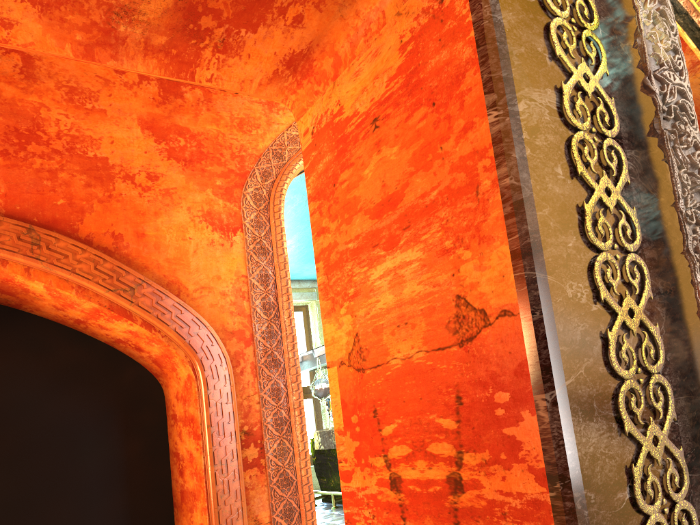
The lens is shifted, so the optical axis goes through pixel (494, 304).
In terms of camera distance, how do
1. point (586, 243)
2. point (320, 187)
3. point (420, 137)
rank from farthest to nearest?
point (320, 187) → point (420, 137) → point (586, 243)

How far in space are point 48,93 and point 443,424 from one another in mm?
3658

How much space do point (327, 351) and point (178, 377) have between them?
2422 millimetres

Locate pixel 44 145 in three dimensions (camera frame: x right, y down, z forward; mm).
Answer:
(-2715, -957, 3520)

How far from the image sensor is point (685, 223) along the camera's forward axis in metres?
1.69

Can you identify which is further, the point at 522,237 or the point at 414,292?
the point at 414,292

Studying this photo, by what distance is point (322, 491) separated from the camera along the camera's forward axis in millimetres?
9530

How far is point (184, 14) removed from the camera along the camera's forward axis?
1.73 m

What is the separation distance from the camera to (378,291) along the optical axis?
1.88 meters

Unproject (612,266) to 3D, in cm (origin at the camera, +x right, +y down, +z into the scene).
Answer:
(33, -10, 159)

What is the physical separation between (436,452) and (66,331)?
371 centimetres

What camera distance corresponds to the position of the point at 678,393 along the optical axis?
166 centimetres

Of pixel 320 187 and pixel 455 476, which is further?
pixel 320 187

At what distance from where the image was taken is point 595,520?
134 centimetres

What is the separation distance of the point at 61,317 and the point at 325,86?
3.04m

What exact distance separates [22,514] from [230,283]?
1.91m

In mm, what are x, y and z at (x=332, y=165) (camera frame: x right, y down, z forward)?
(-578, -499, 2099)

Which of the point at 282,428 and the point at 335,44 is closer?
the point at 335,44

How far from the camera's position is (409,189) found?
1.74 m

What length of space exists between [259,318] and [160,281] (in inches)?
26.2

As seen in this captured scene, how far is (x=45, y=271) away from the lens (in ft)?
11.1

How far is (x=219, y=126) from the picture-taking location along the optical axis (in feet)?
13.9

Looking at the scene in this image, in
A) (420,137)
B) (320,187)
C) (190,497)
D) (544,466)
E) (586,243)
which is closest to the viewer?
(544,466)
